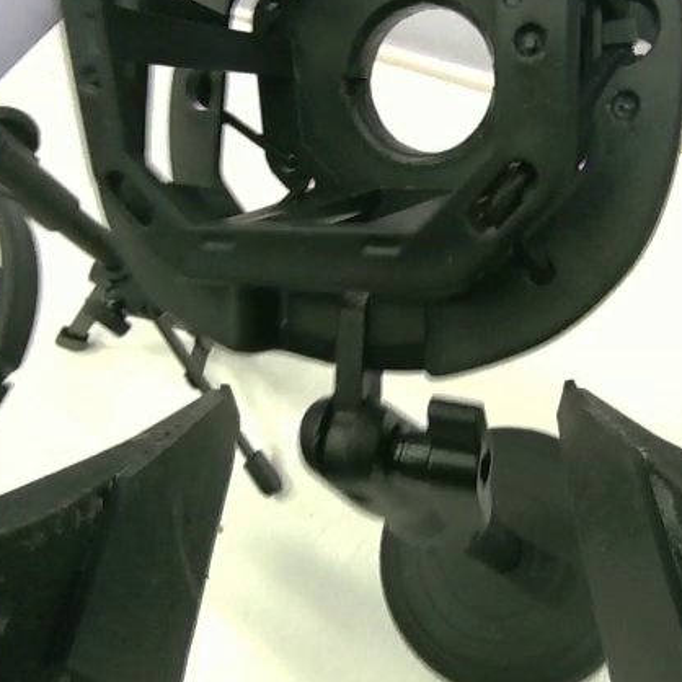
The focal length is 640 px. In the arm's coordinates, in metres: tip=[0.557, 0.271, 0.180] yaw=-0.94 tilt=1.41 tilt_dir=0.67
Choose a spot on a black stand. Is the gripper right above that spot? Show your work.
Black stand: pixel (487, 594)
Going straight down, the gripper lands at: (397, 406)
Error right in the picture ≈ -0.004 m
Error up in the picture ≈ -0.023 m
Picture right, in the arm's axes = (cos(yaw), sin(yaw)) = (cos(-0.94), sin(-0.94)) = (0.590, -0.808)
Picture up, in the arm's axes = (-sin(yaw), cos(yaw)) = (0.808, 0.590)
Move = error right × picture right + error up × picture up = -0.004 × (0.590, -0.808) + (-0.023) × (0.808, 0.590) = (-0.021, -0.010) m
Target = tip + move = (0.557, 0.271) + (-0.021, -0.010) = (0.536, 0.261) m
Distance to move = √((-0.021)² + (-0.010)²) = 0.023 m
Lined up (within 0.02 m)? 0.023 ≥ 0.02, so no
